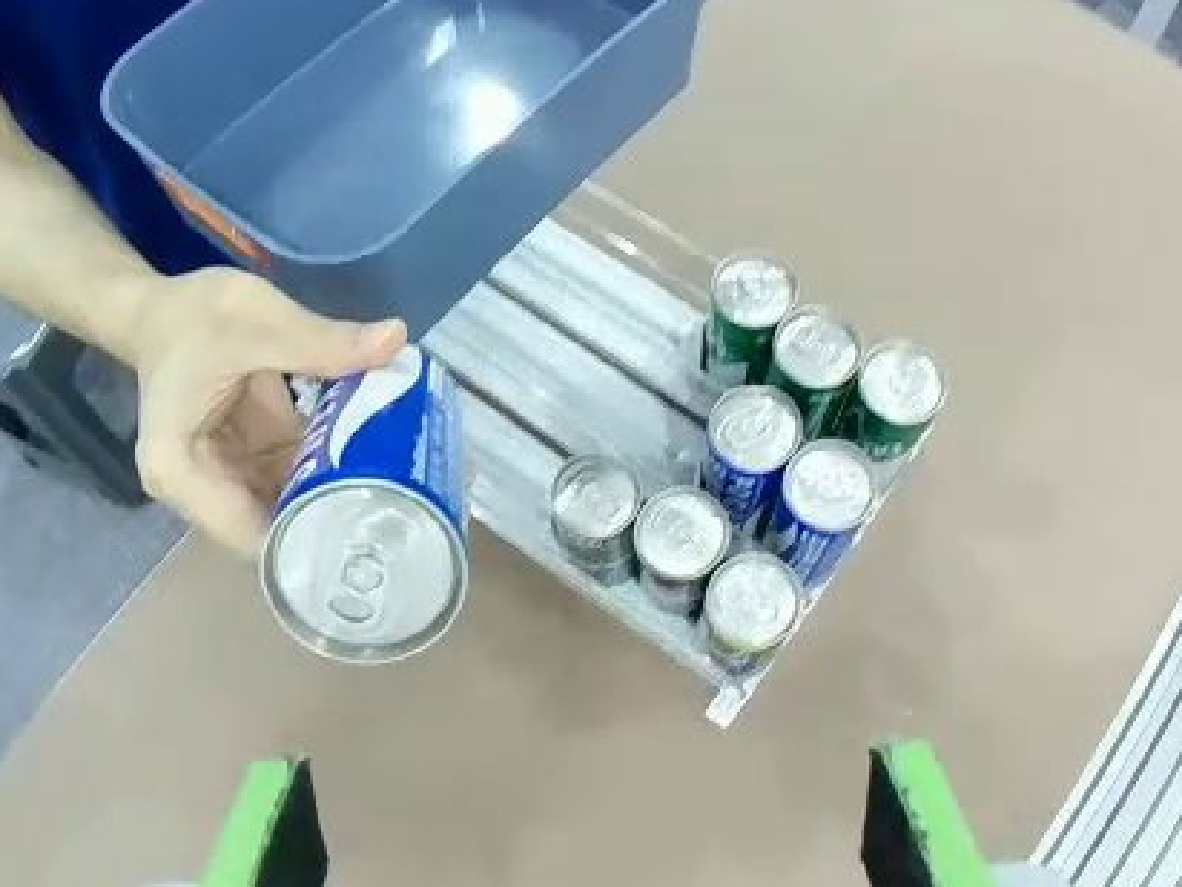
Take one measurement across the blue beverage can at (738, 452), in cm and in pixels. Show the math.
Actual span: about 4.6 cm
Edge pixels: (706, 438), (782, 471)
Apparent span = sqrt((782 - 706)^2 + (471 - 438)^2) = 83 px
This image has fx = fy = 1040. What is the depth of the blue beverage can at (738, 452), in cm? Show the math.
Distance = focal length * actual span / apparent span = 1040 * 4.6 / 83 = 57.6 cm
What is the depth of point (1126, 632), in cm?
65.0
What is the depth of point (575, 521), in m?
0.57
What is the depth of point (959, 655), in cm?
65.2
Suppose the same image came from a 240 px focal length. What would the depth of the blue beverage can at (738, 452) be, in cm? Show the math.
Distance = focal length * actual span / apparent span = 240 * 4.6 / 83 = 13.3 cm
